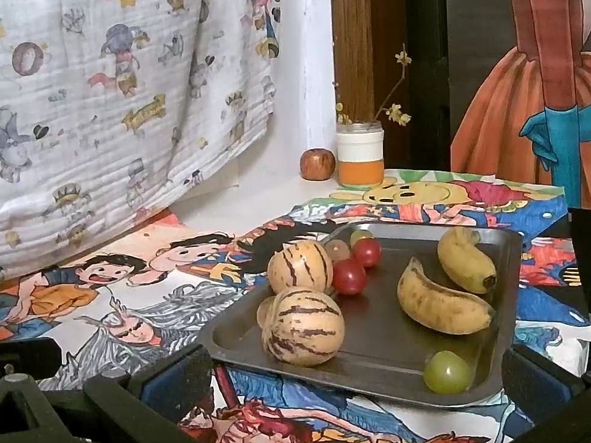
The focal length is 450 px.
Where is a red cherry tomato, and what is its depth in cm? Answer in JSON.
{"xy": [349, 282], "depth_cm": 37.6}
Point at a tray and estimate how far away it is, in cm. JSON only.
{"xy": [386, 352], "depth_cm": 29.6}
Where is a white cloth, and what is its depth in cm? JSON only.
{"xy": [68, 51], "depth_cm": 37.3}
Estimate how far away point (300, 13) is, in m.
0.819
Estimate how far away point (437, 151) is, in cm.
103.2
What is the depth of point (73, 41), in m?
0.376
